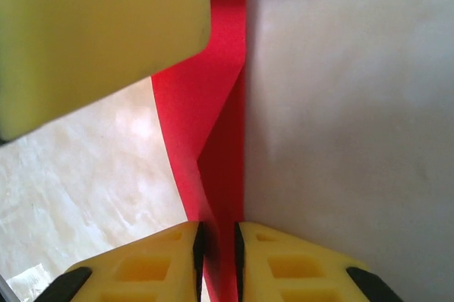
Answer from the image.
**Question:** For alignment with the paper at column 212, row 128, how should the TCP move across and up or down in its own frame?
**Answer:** Move the gripper 3 mm left and 32 mm up.

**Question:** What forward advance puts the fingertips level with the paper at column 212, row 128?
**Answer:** 12 mm ahead.

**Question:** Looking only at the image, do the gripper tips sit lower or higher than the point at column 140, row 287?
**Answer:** The gripper tips are higher in the image.

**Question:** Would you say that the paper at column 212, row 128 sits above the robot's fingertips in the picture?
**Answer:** Yes.

